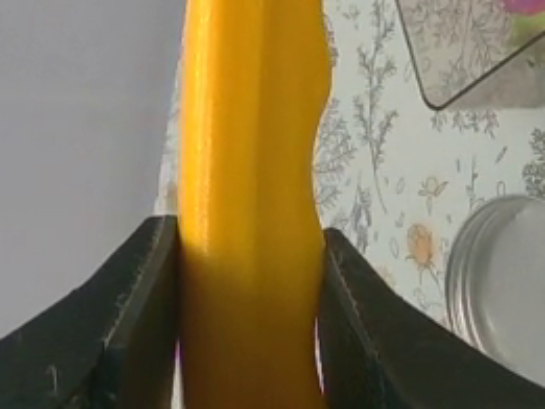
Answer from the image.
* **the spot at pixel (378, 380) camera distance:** 0.079 metres.
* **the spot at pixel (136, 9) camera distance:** 0.636 metres.
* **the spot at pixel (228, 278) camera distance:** 0.125 metres.
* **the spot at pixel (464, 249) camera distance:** 0.360 metres.
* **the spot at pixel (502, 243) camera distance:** 0.342 metres.
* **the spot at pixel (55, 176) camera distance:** 0.678 metres.
